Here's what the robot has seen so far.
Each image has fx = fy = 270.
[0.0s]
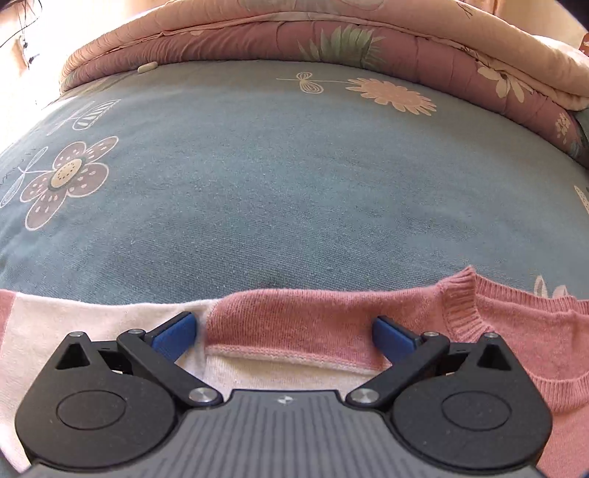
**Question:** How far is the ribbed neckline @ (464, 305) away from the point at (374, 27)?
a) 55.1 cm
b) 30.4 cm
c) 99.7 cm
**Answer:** a

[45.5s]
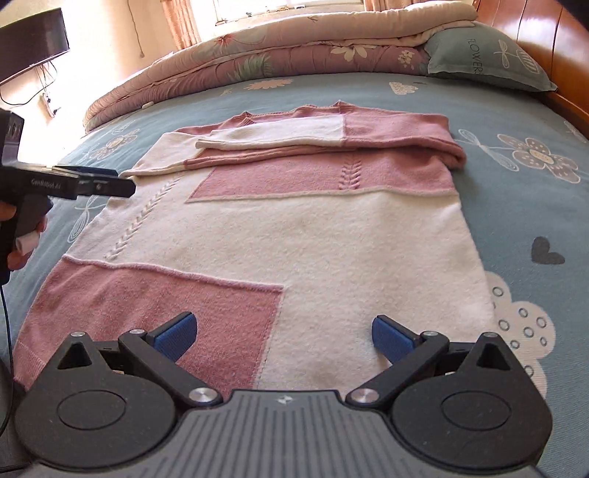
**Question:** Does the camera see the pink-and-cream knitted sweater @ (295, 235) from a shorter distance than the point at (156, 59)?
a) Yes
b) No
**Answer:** a

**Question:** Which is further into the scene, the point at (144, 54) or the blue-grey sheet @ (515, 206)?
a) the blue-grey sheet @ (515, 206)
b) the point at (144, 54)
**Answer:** b

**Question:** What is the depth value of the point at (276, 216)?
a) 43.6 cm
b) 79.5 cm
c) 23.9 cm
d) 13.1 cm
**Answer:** c

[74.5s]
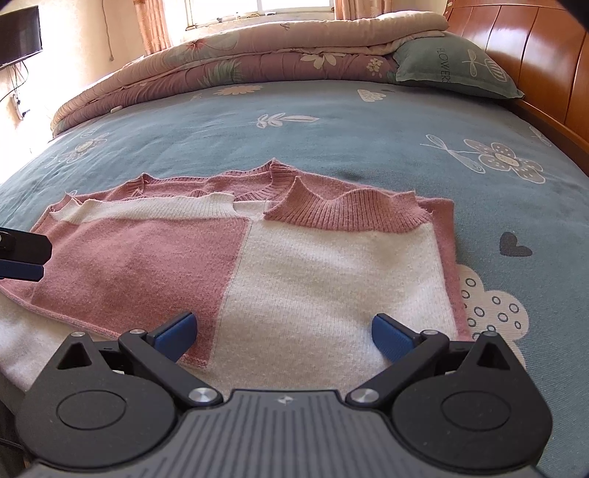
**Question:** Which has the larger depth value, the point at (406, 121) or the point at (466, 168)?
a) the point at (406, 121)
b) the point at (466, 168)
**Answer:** a

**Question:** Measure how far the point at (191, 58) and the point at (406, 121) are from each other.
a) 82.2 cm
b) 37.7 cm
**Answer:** a

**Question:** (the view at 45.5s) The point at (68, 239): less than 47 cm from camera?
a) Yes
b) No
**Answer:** a

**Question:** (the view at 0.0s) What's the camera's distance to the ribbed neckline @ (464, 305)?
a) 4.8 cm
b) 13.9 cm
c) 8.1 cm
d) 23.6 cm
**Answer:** b

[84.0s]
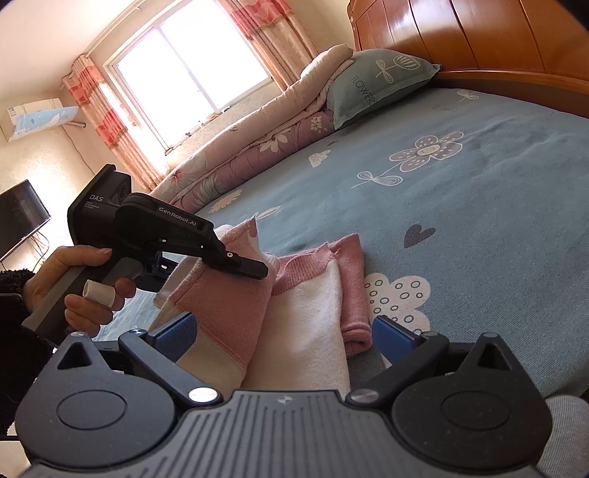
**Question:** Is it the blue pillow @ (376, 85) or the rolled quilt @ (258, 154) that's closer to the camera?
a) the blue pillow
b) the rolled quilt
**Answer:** a

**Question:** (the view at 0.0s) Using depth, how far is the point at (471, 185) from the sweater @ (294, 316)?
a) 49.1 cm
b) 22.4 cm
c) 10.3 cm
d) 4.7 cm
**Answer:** b

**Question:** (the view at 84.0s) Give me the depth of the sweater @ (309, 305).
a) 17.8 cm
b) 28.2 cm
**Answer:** b

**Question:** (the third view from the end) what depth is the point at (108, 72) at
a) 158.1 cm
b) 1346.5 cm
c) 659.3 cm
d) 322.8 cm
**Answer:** a

